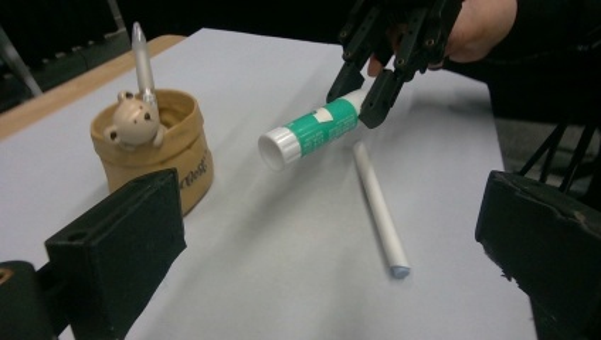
Prompt: Starting at the middle of the photo, does the path to the pen at (138, 38) head towards or away from the right border?
Response: away from

Prompt: When passing the tan bear-shaped cup at (150, 148) over to the glue stick at (296, 138), does the object travel rightward in the photo?
Response: yes

Prompt: After rotating this photo by 360 degrees, is the glue stick at (296, 138) to the left or right of the pen at (138, 38)?
Response: right

Prompt: If this shot were displayed mirrored, like a selfie preview, is the tan bear-shaped cup at (150, 148) on the left or right of the long white plastic rod at (389, 237)?
Response: right

